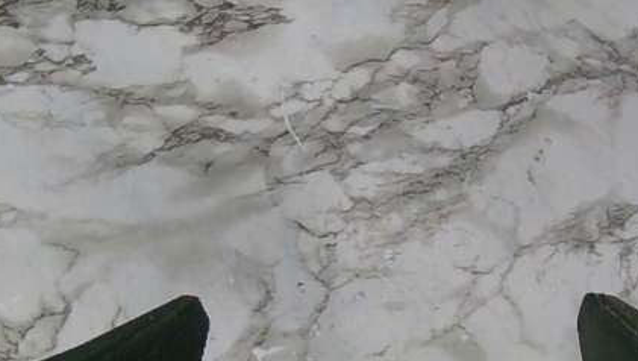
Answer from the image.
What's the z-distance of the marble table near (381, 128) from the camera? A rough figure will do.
439 millimeters

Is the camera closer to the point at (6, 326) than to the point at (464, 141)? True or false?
True

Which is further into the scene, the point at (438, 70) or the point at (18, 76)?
The point at (438, 70)

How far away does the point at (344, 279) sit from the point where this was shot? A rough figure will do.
400 millimeters

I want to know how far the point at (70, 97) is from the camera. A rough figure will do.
380 millimeters

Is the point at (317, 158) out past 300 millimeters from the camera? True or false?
True

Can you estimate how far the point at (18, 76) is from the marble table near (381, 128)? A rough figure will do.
208 millimeters

